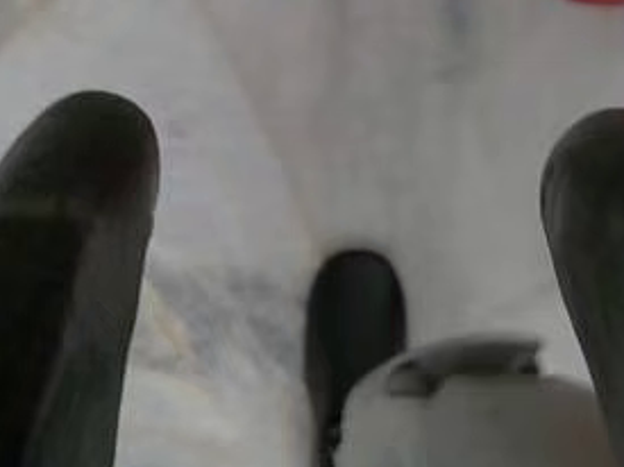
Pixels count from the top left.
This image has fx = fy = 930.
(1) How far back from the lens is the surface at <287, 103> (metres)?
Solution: Roughly 0.662 m.
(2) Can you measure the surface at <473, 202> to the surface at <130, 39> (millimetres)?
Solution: Roughly 275 mm.
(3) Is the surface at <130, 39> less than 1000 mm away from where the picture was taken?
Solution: yes
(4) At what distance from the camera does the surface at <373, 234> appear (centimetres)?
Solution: 67.0 cm or so.
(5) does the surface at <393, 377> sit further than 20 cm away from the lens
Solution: yes
